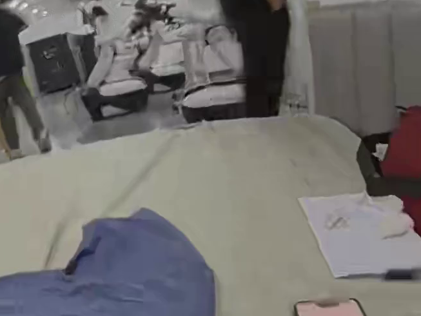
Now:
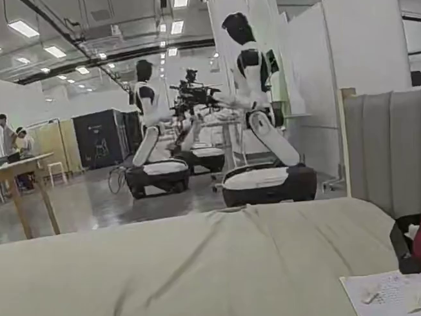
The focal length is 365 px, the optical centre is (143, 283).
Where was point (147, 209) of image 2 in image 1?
[105, 130]
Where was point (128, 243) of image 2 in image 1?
[75, 163]
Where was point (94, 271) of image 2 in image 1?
[36, 201]
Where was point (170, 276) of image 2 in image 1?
[115, 201]
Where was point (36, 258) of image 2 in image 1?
out of view
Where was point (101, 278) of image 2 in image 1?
[43, 208]
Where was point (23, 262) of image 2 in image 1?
out of view
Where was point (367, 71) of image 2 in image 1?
out of view
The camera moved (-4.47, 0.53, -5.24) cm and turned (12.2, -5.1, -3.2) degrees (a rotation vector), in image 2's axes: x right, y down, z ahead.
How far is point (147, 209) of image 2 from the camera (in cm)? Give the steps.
Match in image 1: (105, 130)
Lens distortion: too large to triangulate
Depth ≈ 371.1 cm
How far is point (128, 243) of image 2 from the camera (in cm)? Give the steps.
Match in image 1: (75, 163)
Lens distortion: too large to triangulate
Depth ≈ 105.3 cm
